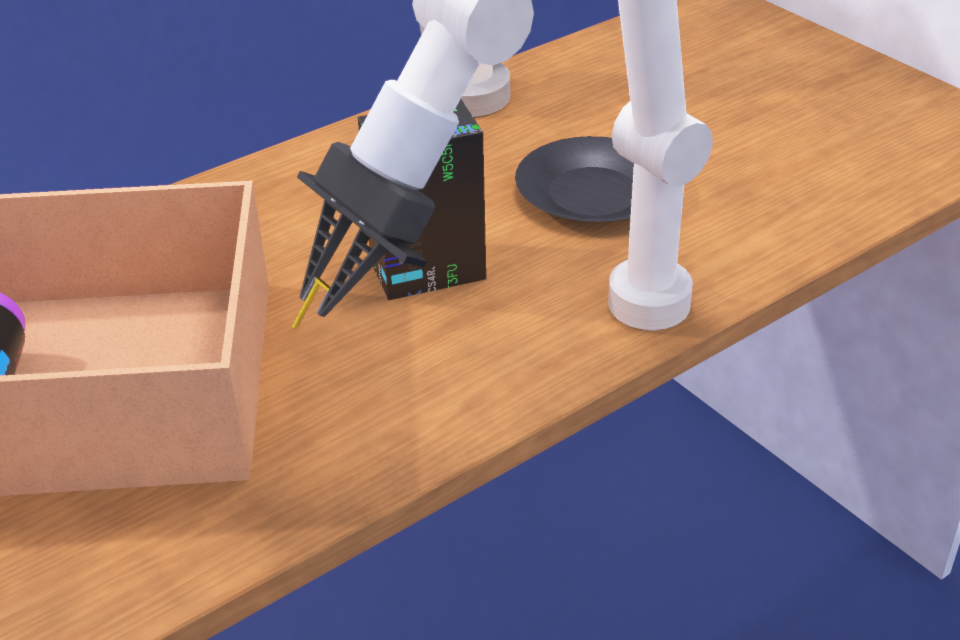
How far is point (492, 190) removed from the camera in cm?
137.1

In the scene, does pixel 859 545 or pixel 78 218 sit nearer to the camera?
pixel 78 218

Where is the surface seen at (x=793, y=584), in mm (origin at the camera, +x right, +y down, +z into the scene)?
(456, 385, 1884)

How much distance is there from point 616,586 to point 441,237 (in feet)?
2.828

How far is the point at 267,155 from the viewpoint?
1.436 m

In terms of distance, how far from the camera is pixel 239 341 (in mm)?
1033

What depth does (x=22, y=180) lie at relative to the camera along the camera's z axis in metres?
2.783

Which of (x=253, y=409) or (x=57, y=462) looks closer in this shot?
(x=57, y=462)

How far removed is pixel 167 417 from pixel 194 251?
0.255 m

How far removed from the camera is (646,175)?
3.605 ft

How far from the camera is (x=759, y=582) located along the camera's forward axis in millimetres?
1888

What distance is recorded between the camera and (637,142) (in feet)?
3.545

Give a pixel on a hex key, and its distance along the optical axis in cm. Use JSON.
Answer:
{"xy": [308, 300], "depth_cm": 94.9}

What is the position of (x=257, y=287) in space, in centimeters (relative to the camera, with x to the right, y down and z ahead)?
(-20.0, -2.9, 116.4)

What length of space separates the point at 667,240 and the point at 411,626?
90.4 centimetres

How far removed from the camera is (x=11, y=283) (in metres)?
1.218

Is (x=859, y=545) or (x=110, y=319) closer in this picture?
(x=110, y=319)

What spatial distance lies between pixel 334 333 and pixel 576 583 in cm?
84.2
